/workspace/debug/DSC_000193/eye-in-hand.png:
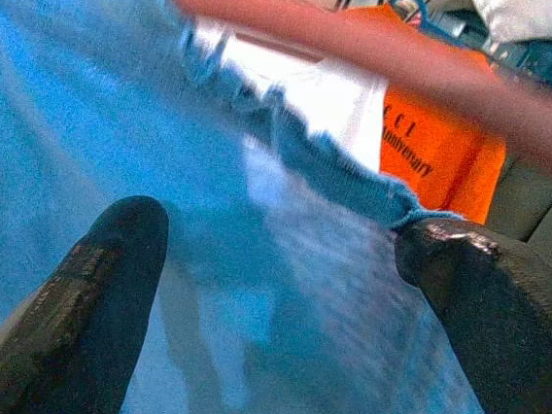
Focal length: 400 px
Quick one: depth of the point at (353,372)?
11.2 centimeters
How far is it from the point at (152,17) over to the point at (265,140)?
3.8 centimeters
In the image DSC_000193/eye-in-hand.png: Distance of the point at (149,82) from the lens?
9.8 centimeters
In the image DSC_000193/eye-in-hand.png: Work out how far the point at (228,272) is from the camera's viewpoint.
11.3 centimeters
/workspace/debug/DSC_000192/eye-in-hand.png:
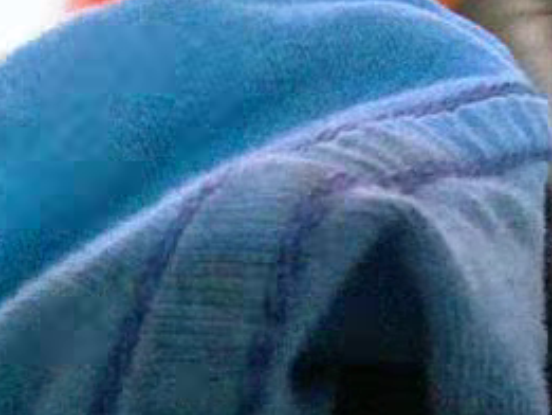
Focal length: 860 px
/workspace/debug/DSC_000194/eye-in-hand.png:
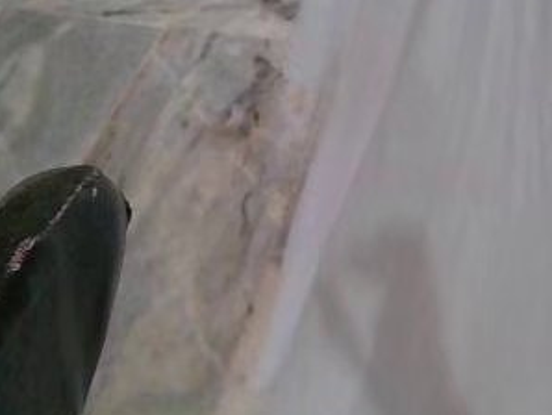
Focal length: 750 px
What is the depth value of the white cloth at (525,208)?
38.6 centimeters
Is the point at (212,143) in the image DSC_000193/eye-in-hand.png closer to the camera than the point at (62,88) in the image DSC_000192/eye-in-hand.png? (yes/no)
No
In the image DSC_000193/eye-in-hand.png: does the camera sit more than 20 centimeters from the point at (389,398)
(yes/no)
No
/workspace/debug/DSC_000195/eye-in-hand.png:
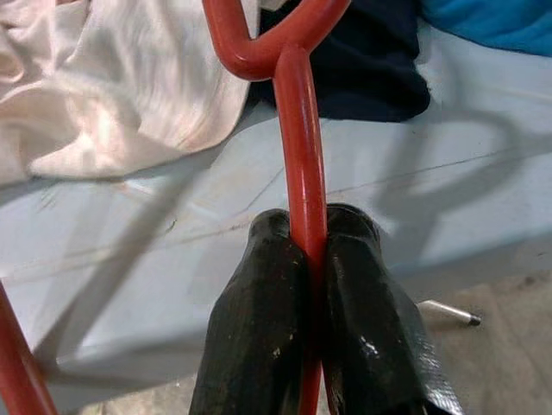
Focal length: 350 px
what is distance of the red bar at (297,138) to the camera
7.7 centimeters
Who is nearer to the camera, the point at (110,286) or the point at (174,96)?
The point at (110,286)
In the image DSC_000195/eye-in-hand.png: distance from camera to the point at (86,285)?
13.4 centimeters
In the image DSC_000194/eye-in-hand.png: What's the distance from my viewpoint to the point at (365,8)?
49.7 centimeters
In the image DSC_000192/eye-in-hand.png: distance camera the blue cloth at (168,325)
5.8 centimeters
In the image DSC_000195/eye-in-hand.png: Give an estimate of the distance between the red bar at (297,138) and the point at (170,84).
12.1 centimeters
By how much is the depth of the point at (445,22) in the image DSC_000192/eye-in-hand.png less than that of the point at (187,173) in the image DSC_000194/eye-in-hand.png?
102.1 centimeters
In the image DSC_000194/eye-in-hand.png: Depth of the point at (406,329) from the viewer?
52.6 centimeters
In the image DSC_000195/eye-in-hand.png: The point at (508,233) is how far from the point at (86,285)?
16.1 centimeters
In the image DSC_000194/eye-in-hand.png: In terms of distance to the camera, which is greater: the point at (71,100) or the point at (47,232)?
The point at (71,100)
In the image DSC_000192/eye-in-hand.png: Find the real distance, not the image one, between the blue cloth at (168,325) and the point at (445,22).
4.5 centimeters
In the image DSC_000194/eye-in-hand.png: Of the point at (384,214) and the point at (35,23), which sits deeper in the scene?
The point at (35,23)
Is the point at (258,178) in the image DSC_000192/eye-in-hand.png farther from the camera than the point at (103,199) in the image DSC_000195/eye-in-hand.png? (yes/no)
No
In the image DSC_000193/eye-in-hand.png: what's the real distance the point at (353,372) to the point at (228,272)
4.6 centimeters
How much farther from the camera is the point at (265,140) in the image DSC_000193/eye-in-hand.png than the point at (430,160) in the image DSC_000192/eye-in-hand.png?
2.5 centimeters
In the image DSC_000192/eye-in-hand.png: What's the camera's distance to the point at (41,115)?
7.8 centimeters
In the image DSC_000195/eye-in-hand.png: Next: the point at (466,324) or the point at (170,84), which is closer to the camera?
The point at (170,84)
